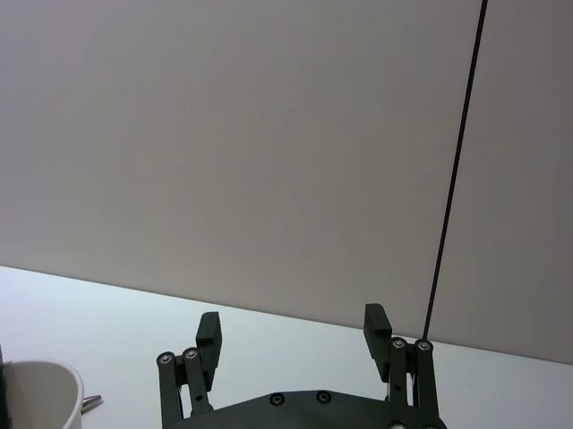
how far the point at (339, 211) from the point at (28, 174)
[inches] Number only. 16.8
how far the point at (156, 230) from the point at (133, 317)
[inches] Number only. 4.3
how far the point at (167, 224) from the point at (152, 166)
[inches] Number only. 2.9
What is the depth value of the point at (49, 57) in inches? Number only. 15.9
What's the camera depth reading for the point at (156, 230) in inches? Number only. 17.6
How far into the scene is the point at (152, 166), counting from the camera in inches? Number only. 16.3
